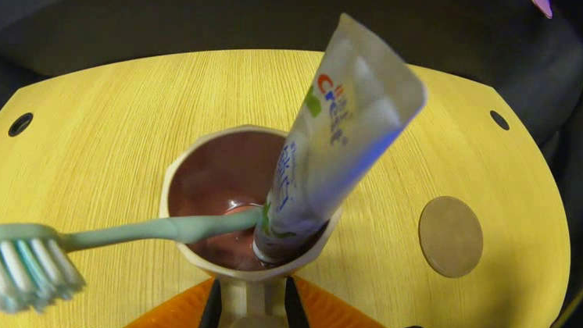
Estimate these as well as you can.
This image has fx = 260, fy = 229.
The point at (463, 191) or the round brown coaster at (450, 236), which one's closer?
the round brown coaster at (450, 236)

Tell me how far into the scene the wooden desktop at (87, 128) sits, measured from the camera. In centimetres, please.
20.5 cm

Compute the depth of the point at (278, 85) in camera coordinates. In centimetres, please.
27.4 cm

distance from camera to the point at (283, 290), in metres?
0.145 m

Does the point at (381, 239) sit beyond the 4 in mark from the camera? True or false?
true

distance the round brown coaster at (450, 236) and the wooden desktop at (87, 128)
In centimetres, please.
38.7 cm

